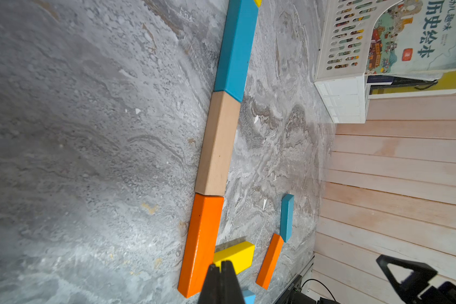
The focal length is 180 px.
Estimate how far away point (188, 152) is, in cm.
16.0
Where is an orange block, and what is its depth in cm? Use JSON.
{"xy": [207, 205], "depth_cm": 16.9}
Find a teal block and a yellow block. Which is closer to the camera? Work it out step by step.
Teal block: pixel (242, 12), depth: about 16.6 cm
Yellow block: pixel (238, 254), depth: about 22.3 cm
Compare the depths: 16.6 < 22.3
Closer: teal block
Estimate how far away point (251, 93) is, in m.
0.222
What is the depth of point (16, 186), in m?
0.085
